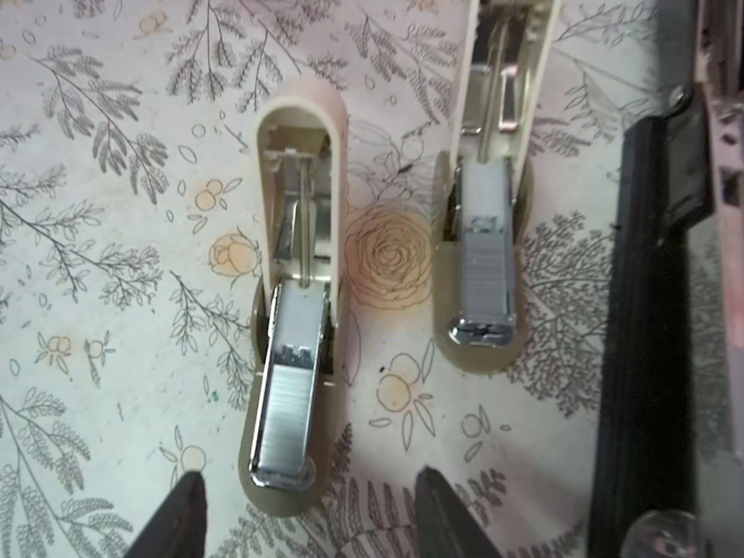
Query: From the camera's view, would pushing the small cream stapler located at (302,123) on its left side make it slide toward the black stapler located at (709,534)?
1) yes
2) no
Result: 1) yes
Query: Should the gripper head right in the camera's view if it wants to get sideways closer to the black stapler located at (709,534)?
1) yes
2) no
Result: 1) yes
